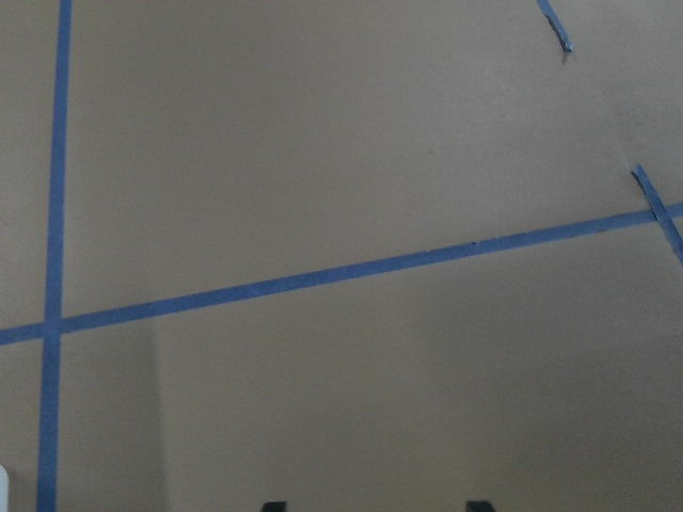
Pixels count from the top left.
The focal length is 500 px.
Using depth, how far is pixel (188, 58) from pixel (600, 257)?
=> 13.2in
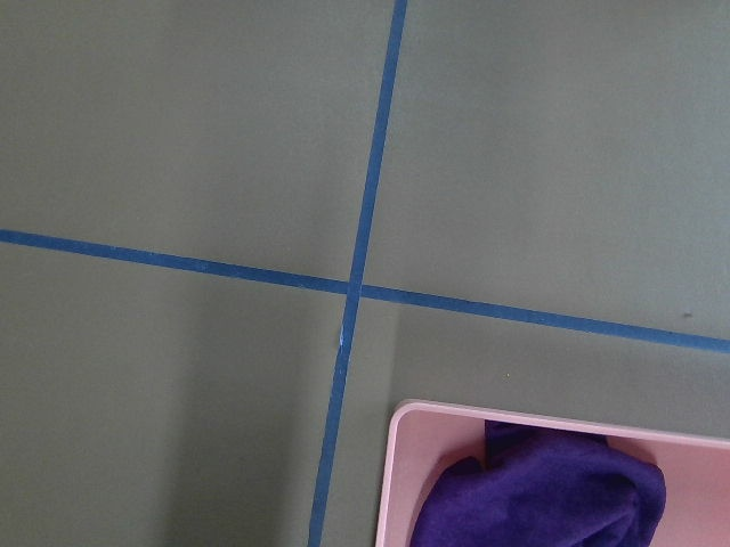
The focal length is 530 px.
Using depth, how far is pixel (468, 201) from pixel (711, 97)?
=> 8.9in
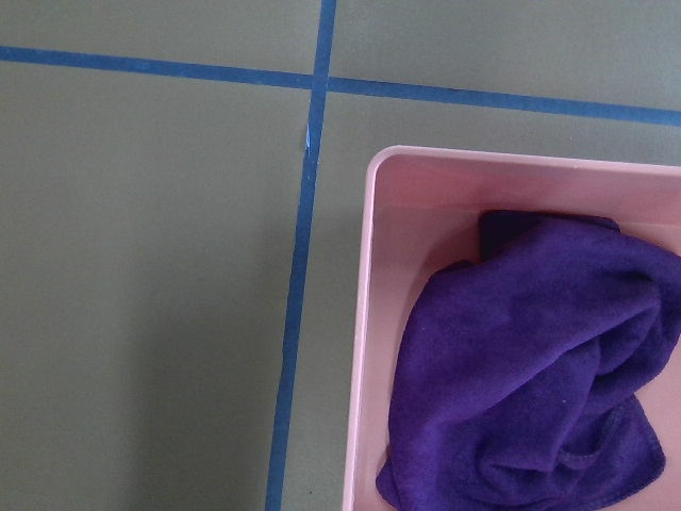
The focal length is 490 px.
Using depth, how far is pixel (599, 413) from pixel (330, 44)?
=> 11.6in
